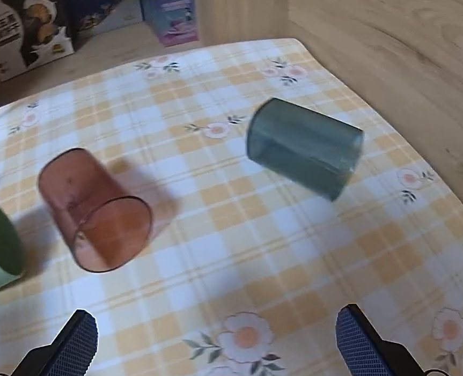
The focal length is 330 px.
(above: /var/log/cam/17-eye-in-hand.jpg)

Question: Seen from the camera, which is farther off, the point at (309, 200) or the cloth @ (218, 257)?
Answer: The point at (309, 200)

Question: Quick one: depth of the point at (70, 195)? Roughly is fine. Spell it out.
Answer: Nine inches

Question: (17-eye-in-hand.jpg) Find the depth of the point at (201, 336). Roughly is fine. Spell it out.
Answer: Nine inches

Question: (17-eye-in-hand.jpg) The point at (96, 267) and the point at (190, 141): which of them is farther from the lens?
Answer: The point at (190, 141)

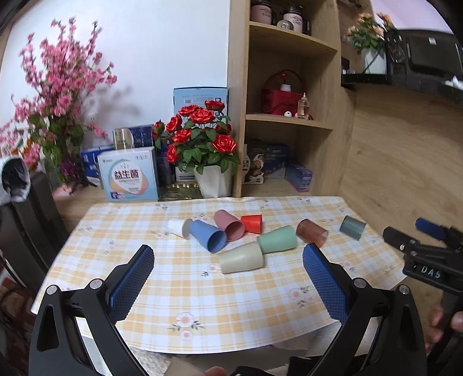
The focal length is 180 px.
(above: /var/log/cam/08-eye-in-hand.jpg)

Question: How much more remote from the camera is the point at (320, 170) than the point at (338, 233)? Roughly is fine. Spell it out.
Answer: Nine inches

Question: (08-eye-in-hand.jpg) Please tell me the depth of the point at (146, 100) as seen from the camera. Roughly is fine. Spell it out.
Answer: Thirty-four inches

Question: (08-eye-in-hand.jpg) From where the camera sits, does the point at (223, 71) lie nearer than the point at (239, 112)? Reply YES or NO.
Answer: NO

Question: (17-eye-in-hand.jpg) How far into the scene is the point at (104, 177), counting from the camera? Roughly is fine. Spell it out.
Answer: Nine inches

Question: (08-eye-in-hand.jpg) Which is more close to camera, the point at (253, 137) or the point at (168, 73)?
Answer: The point at (168, 73)

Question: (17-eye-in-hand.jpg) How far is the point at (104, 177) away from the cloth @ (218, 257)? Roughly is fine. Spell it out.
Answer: Four inches

